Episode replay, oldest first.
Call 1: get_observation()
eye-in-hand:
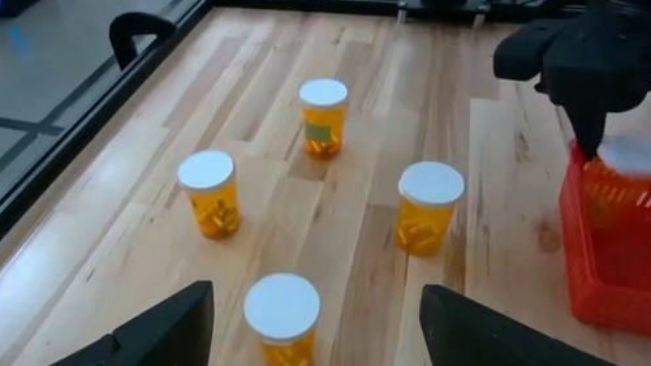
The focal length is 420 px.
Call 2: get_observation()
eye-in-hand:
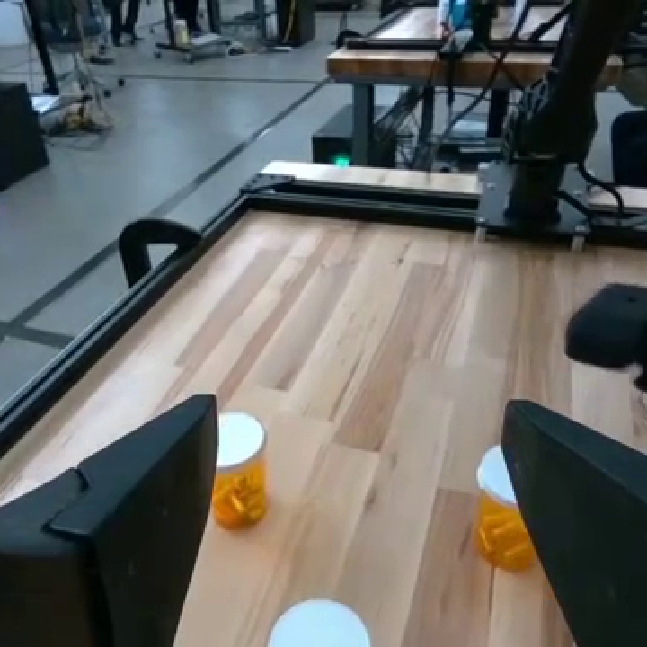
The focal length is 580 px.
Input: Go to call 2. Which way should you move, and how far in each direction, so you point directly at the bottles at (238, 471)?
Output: 5.8 centimeters left, 14.2 centimeters down
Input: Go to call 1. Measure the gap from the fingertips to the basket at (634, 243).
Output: 35.4 centimeters
